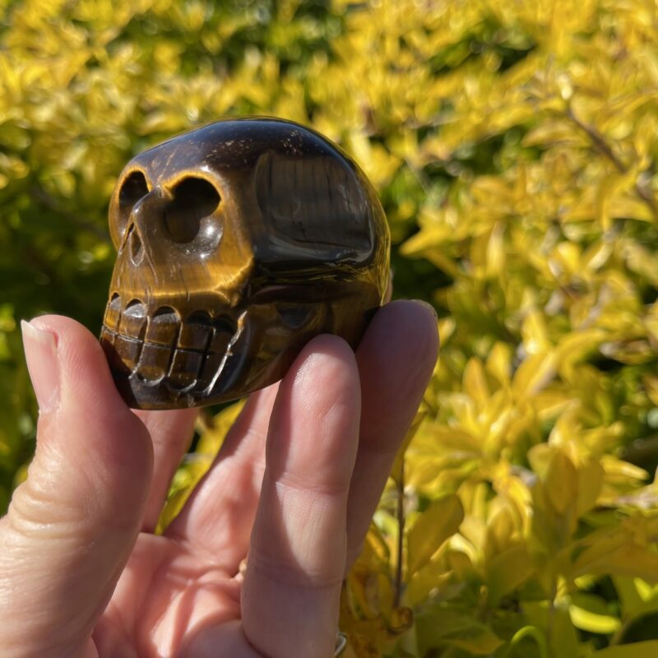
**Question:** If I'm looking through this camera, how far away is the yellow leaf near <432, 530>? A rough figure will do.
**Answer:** ~28 centimetres

